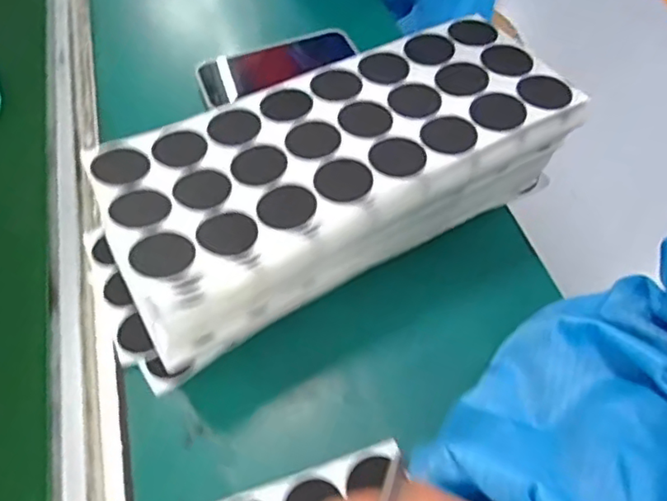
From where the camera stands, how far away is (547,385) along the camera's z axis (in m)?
0.34

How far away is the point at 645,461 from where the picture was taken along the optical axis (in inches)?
10.59

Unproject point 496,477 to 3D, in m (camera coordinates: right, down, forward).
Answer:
(0.064, 0.089, 0.236)

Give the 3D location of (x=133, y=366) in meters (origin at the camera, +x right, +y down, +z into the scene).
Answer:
(-0.131, 0.075, 0.386)

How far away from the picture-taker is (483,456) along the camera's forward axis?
0.797ft

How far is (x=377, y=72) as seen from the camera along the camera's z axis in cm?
40.5

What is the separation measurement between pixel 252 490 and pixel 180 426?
59 millimetres

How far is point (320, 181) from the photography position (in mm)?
347

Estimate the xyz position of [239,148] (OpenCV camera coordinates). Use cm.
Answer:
(-5.9, -6.4, 36.7)

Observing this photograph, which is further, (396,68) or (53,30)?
(53,30)

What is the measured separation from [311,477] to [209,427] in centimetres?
6.8

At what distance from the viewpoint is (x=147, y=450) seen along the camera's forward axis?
0.36 metres

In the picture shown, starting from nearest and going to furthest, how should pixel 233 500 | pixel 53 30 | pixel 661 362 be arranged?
pixel 661 362, pixel 233 500, pixel 53 30

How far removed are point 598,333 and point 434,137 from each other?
146mm

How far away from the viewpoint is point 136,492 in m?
0.35

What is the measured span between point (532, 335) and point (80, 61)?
0.49 m

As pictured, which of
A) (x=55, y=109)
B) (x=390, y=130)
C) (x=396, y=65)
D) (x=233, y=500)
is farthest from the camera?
(x=55, y=109)

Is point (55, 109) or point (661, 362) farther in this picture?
point (55, 109)

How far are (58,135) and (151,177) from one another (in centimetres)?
23.1

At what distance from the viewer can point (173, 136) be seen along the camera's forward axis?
37.1cm

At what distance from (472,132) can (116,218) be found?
8.61 inches

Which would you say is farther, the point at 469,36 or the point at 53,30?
the point at 53,30

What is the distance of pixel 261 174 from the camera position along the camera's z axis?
13.93 inches
